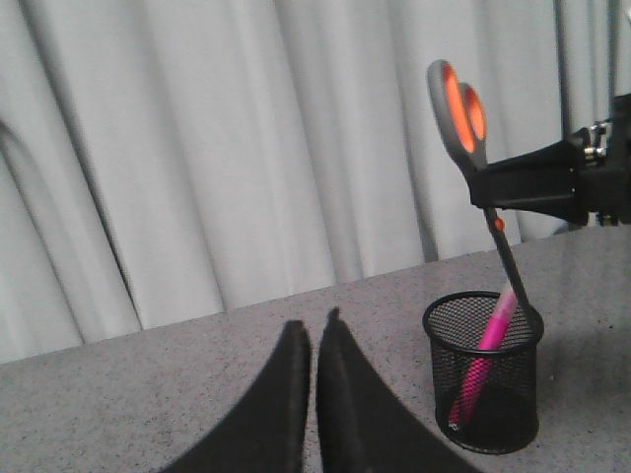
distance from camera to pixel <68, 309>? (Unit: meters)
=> I'd say 0.612 meters.
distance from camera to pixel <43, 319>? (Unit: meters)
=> I'd say 0.600 meters.
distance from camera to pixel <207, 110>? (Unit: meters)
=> I'd say 0.608 meters.
